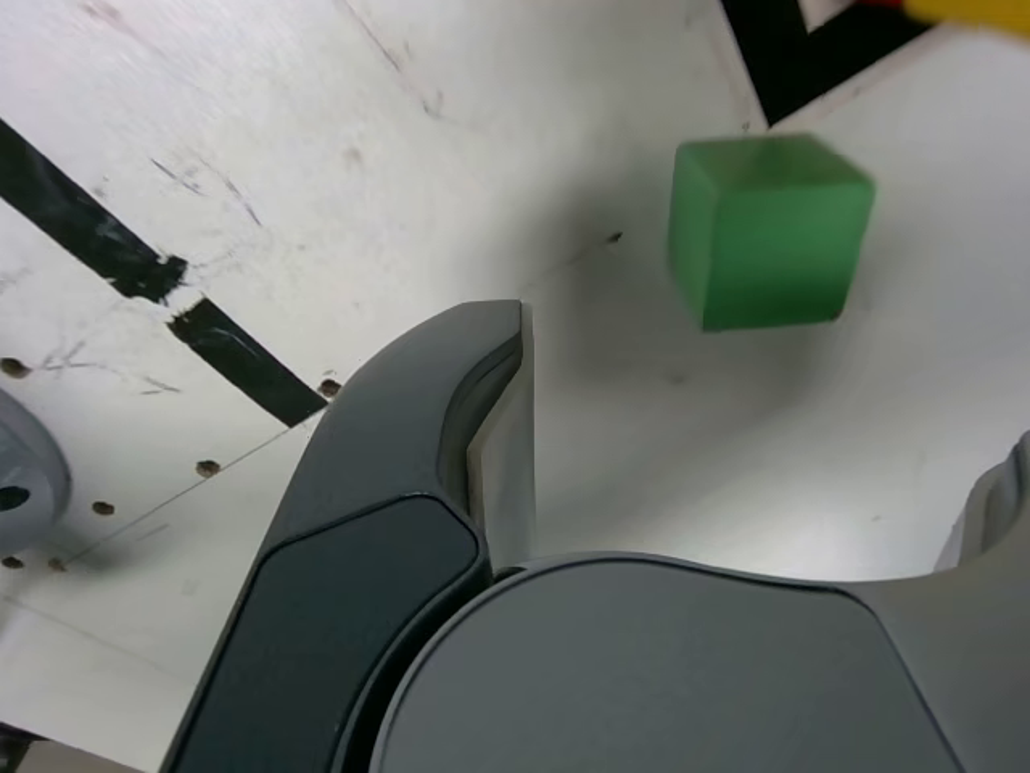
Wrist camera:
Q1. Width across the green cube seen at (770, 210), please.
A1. Around 0.052 meters, I'd say.

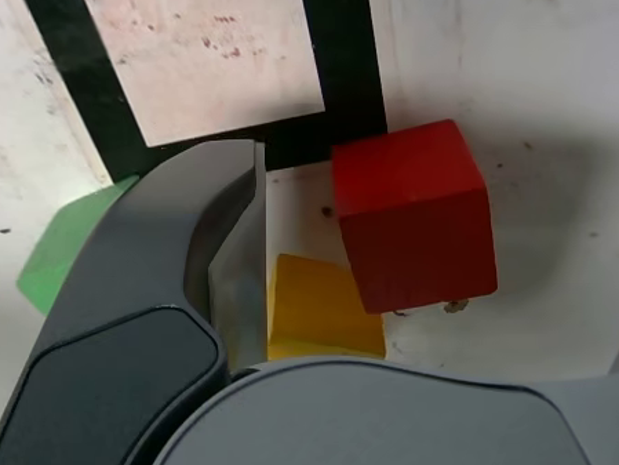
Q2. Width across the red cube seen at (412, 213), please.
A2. Around 0.036 meters, I'd say.

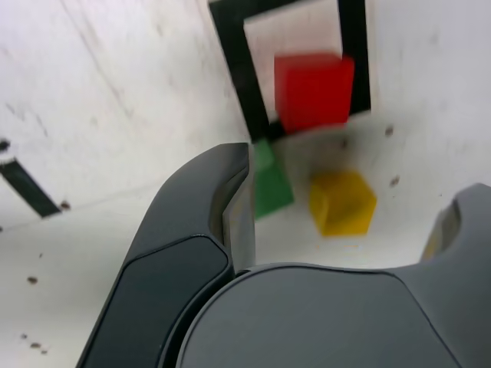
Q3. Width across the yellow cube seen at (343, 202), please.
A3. Around 0.054 meters, I'd say.

